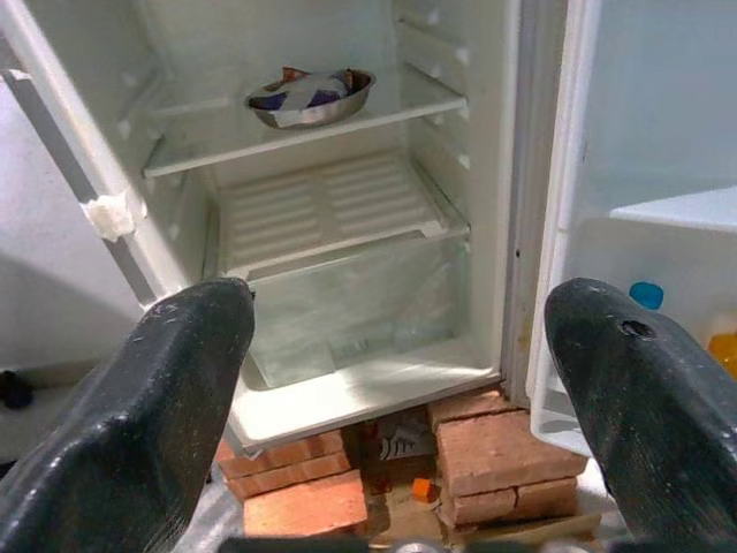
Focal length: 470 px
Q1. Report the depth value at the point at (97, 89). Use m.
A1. Approximately 0.446 m.

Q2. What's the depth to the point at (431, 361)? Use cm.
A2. Approximately 75.2 cm.

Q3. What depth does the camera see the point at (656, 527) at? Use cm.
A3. Approximately 6.7 cm.

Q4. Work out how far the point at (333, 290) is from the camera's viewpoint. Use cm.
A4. Approximately 66.6 cm.

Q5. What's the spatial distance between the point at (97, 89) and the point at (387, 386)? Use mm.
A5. Approximately 534 mm.

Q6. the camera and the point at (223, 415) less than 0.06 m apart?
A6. No.

